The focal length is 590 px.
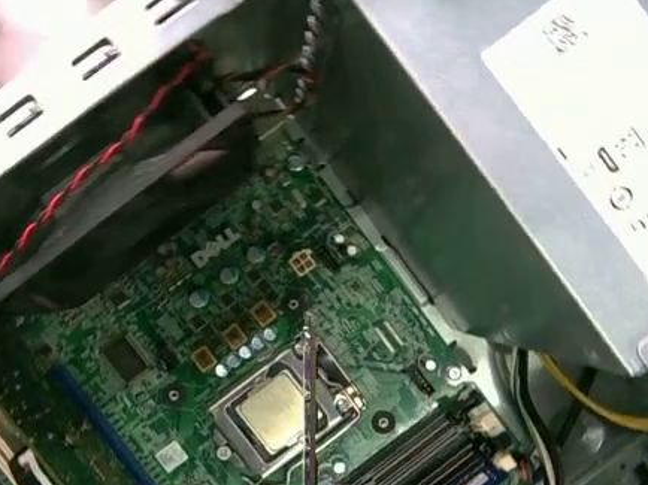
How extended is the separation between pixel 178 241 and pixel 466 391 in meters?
0.164

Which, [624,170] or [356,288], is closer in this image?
[624,170]

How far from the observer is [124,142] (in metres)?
0.145

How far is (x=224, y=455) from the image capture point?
11.16 inches

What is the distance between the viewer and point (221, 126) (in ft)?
0.504

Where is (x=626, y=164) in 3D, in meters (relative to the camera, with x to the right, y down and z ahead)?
(0.081, -0.020, 0.166)

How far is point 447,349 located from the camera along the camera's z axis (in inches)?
11.94

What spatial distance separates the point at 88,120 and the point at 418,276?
0.649 ft

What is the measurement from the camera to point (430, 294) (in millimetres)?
306

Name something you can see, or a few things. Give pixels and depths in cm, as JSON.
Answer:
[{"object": "CPU socket", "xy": [270, 420], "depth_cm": 28.5}, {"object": "silver power supply", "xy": [545, 151], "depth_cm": 16.4}]

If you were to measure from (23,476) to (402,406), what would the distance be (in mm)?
178

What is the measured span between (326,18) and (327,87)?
0.044m

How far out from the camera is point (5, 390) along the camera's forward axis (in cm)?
22.0

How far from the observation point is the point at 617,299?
16.4 centimetres

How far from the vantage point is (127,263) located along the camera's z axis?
0.236 metres

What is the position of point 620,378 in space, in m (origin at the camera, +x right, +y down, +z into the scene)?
(0.158, 0.073, 0.322)

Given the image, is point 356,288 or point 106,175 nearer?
point 106,175

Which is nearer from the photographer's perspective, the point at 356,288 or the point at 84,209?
the point at 84,209
